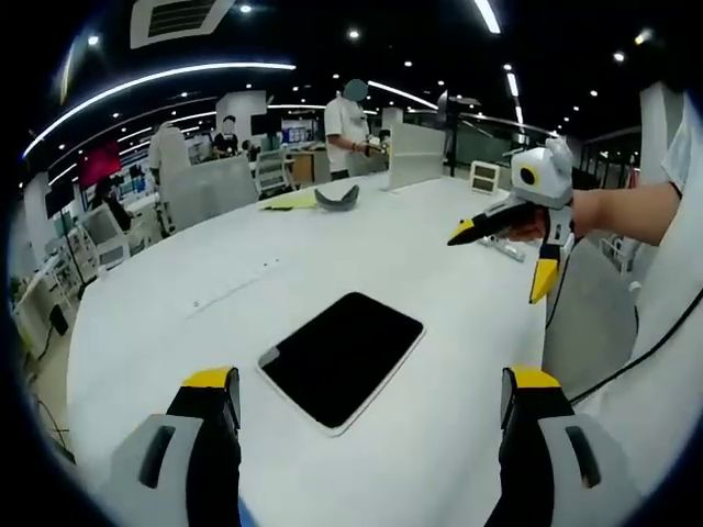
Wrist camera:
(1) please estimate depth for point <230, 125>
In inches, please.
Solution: about 125.4 inches
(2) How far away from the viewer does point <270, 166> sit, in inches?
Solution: about 108.2 inches
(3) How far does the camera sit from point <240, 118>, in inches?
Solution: about 163.4 inches
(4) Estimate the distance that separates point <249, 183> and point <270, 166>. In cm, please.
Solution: about 209.8 centimeters
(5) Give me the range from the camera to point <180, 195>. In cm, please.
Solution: about 74.4 centimeters
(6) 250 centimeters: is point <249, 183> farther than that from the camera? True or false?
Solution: false
